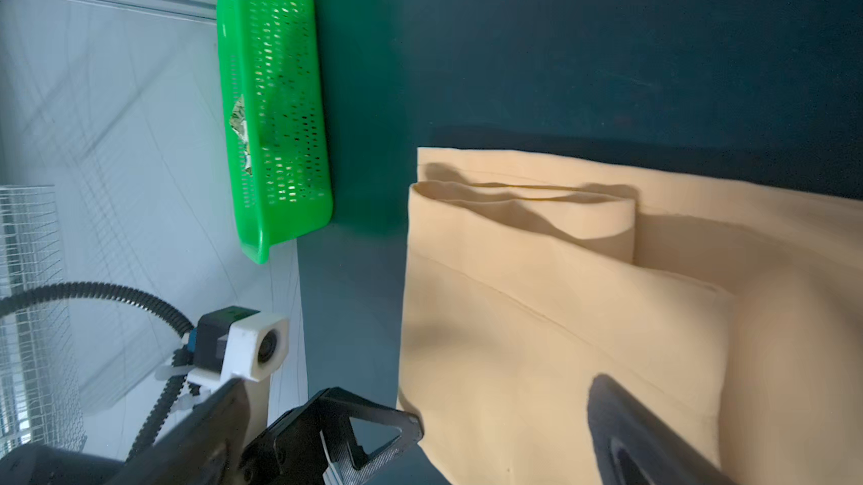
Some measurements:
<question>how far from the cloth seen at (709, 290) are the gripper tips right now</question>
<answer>About 10.1 cm</answer>
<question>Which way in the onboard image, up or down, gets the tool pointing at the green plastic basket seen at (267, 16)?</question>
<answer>Up</answer>
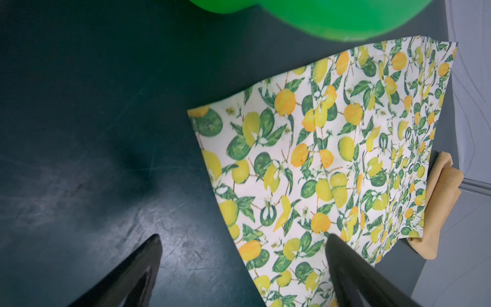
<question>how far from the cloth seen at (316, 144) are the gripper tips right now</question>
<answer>About 12.8 cm</answer>
